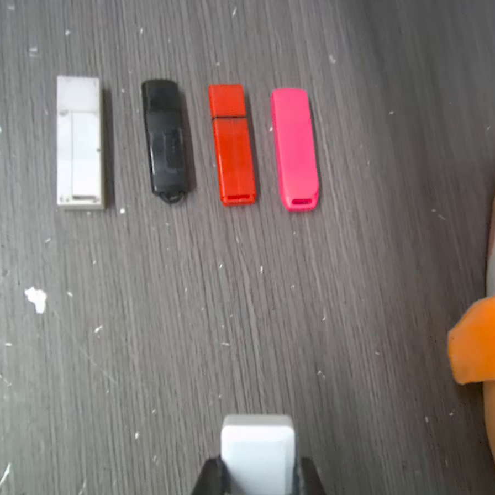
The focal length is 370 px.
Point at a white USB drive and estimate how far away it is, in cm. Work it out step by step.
Pixel: (80, 167)
Edges: (79, 76), (81, 209)
Span in the image = √((81 − 79)² + (209 − 76)²) = 133 px
Real span ≈ 5.7 cm
Depth = focal length × real span ÷ span in the image = 370 × 5.7 ÷ 133 = 15.9 cm
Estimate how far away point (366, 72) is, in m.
0.21
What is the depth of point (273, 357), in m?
0.17
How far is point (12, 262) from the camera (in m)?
0.16
